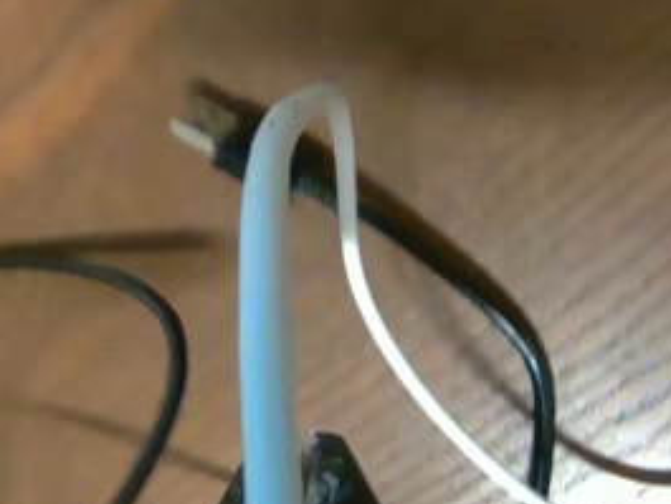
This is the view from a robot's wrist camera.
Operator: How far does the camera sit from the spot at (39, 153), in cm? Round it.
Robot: Estimated at 22 centimeters.
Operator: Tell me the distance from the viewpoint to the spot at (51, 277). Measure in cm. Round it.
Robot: 22 centimeters, roughly.
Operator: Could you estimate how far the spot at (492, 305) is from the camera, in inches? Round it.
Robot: I'd say 7 inches.
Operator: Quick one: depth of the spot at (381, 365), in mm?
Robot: I'd say 196 millimeters.
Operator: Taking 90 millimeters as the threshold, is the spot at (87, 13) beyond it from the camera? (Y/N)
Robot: Y
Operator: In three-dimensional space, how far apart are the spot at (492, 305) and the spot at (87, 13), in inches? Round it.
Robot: The distance is about 5 inches.
